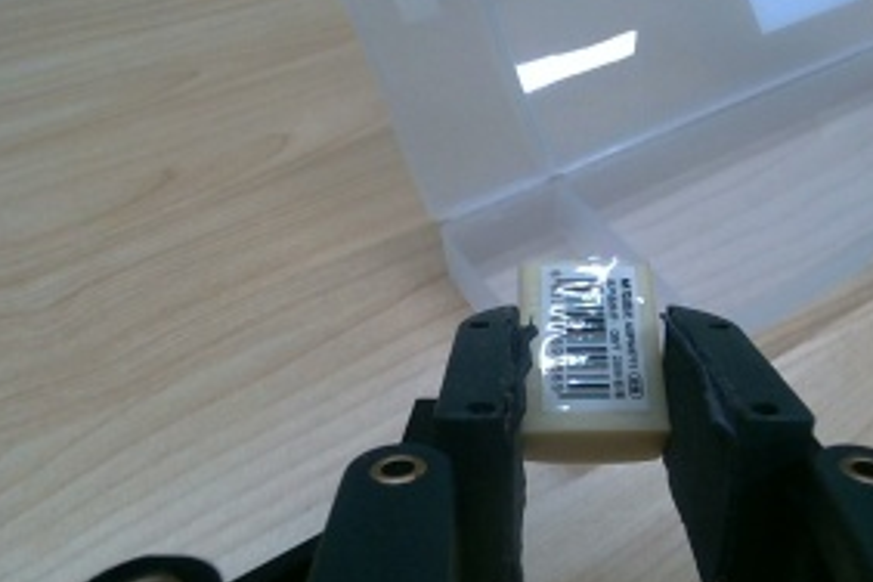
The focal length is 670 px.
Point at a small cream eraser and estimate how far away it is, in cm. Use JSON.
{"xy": [595, 397], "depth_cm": 9.5}
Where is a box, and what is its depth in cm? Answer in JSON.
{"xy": [682, 112], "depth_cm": 23.5}
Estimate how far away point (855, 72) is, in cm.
27.0
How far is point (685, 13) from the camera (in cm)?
23.4
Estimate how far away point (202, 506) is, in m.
0.164
